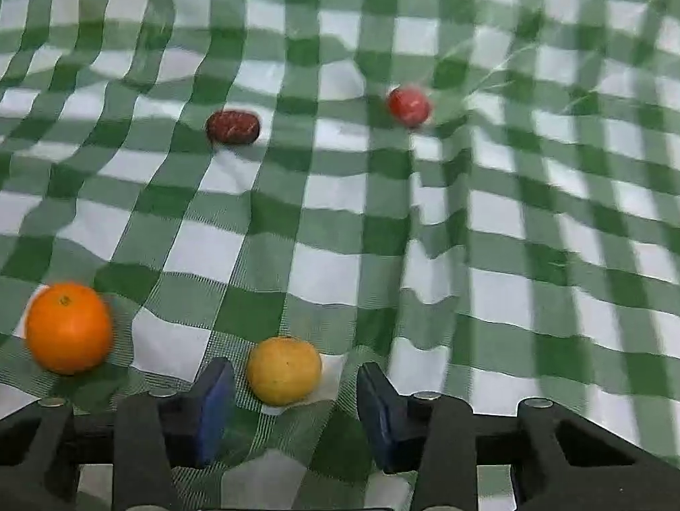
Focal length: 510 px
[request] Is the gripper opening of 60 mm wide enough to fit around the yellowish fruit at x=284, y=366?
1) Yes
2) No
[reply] 1) Yes
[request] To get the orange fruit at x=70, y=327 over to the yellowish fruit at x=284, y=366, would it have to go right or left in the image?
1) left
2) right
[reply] 2) right
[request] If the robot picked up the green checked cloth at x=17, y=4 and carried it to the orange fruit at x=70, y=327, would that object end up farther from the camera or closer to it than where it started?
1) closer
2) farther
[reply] 1) closer
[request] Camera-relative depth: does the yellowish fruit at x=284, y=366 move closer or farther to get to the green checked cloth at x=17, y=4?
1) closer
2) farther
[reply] 2) farther
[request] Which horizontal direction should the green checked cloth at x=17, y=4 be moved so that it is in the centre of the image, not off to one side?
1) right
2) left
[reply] 1) right
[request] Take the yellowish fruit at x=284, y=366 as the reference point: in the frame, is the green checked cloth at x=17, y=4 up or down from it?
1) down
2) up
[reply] 2) up
